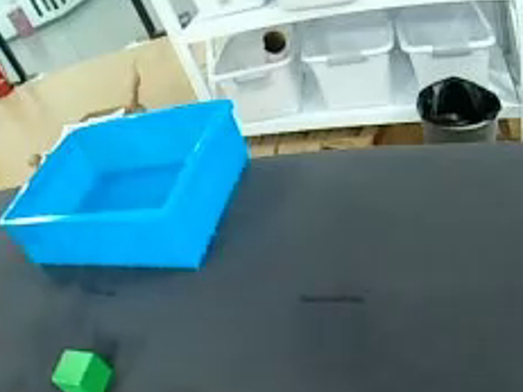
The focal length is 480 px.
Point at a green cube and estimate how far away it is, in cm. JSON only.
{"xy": [80, 379], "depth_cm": 34.4}
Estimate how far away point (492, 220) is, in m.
0.328
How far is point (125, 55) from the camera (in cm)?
319.2
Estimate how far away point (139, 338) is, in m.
0.390
